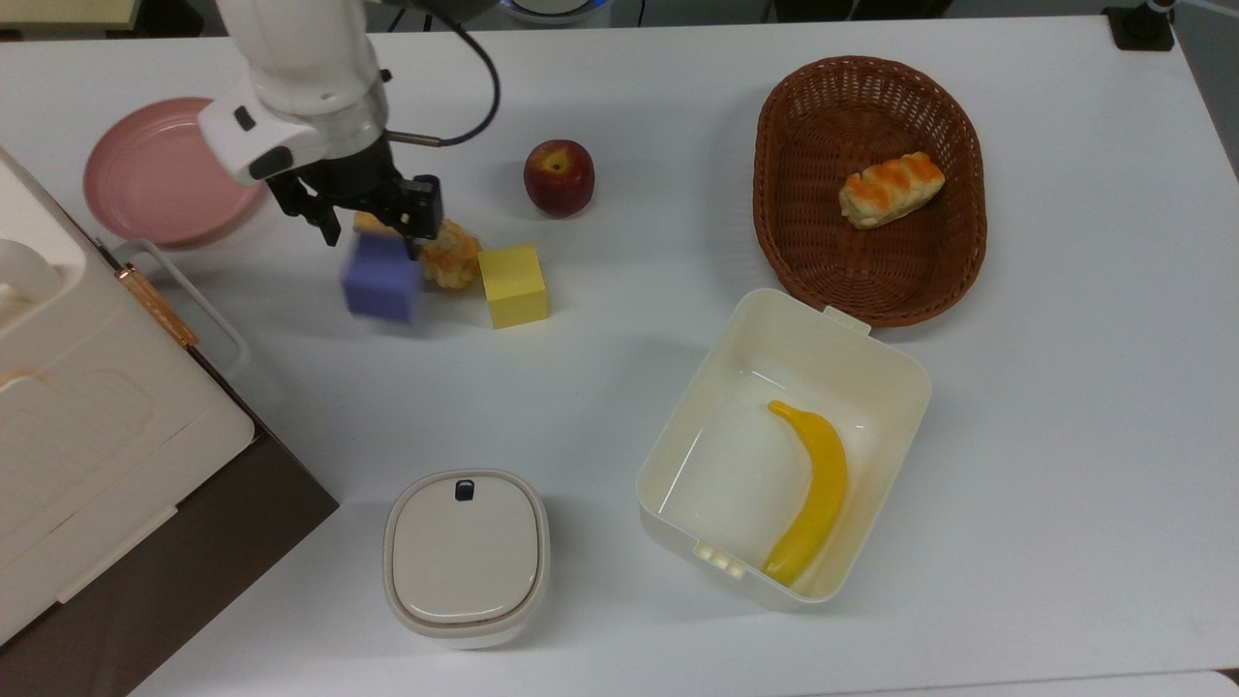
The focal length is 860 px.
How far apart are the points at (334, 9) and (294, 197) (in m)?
0.251
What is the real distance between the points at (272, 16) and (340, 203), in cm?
23.6
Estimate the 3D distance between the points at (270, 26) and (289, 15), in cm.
1.5
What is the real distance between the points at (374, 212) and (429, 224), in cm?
4.6
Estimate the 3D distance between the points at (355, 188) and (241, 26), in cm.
16.7
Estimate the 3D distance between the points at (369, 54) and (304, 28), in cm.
7.2
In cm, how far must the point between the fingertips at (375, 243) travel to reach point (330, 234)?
4.0
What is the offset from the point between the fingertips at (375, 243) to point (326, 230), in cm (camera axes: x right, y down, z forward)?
-3.6, -0.8, -2.7
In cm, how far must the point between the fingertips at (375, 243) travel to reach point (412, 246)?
4.9
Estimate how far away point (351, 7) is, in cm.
54.0
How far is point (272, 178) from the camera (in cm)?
70.9
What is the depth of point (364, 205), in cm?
71.2
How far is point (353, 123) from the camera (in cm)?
60.5
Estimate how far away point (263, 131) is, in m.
0.592
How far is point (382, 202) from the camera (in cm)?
71.9
